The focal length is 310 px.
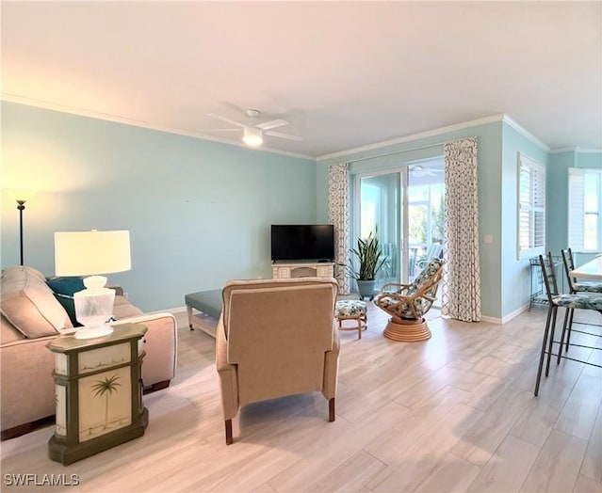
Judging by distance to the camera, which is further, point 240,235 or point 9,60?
point 240,235

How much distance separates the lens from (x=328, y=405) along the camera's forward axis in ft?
7.16

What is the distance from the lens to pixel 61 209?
149 inches

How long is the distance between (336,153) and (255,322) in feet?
16.1

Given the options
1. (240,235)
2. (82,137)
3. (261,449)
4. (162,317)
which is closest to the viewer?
(261,449)

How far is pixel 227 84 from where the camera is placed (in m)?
3.16

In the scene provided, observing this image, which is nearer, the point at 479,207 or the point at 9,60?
the point at 9,60

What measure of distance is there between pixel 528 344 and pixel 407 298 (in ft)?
4.45

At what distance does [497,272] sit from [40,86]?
5725mm

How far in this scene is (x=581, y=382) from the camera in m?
2.51

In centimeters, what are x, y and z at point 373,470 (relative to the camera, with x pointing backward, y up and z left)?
(-164, -118, -38)

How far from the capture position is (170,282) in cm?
465

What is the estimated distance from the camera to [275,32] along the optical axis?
2.35 metres

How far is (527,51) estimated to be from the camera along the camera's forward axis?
2.58 m

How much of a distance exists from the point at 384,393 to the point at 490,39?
285 cm

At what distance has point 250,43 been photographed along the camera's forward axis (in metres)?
2.49

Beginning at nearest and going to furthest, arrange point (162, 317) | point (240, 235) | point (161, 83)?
point (162, 317) → point (161, 83) → point (240, 235)

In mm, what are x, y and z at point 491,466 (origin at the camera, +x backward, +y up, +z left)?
(-1657, -1167, -1010)

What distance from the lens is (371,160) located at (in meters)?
5.60

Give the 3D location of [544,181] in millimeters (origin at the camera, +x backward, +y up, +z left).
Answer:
(-5577, 1169, -4337)

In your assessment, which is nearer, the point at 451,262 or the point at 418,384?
the point at 418,384

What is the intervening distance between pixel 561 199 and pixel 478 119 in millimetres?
2978

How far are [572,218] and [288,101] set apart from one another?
219 inches
